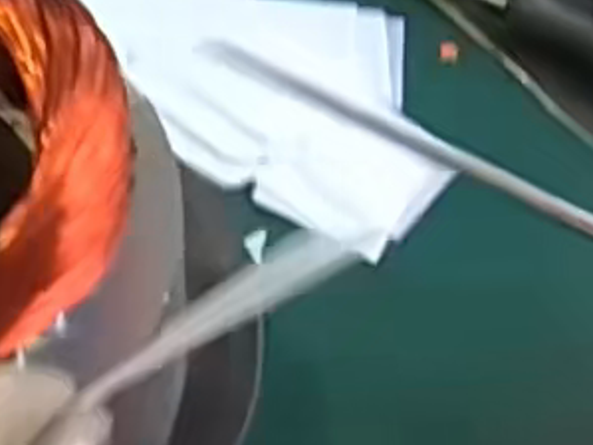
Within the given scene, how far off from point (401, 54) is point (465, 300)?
0.365ft

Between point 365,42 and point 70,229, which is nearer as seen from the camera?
point 70,229

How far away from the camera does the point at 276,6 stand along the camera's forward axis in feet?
1.737

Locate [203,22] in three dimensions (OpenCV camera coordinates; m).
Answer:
(-0.039, -0.083, 0.521)

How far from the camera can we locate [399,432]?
44.9 centimetres

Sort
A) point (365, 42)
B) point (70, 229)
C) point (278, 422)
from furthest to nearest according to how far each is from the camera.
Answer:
1. point (365, 42)
2. point (278, 422)
3. point (70, 229)

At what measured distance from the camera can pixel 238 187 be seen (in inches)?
19.21

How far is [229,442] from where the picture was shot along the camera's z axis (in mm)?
441

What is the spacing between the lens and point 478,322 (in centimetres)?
46.4

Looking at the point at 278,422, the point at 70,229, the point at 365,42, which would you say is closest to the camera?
the point at 70,229

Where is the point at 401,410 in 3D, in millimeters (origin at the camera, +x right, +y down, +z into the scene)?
(36, 65, 451)

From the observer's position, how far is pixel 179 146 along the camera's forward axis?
0.492 m

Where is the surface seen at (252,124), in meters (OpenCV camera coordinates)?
(-0.017, -0.039, 0.495)

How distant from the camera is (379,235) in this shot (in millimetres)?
478

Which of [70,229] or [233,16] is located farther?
[233,16]

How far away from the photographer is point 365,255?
47.9 cm

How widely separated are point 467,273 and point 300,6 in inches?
5.42

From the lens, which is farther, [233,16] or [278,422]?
[233,16]

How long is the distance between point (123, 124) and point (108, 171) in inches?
0.47

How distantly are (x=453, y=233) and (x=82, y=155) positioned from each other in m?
0.215

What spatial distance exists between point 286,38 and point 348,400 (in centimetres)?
15.6

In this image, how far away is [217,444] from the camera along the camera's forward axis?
0.441 m

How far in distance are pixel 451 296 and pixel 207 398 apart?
0.319 feet
